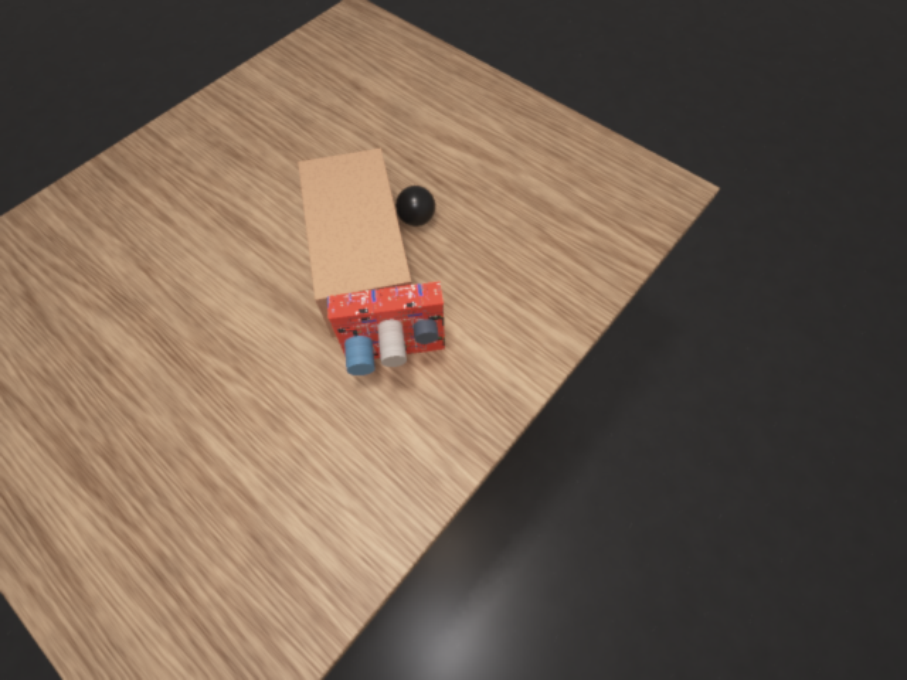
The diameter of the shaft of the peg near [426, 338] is 3.3 centimetres.
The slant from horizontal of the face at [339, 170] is 0 degrees.
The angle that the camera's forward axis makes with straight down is 27 degrees.
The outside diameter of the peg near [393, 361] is 3.3 centimetres.
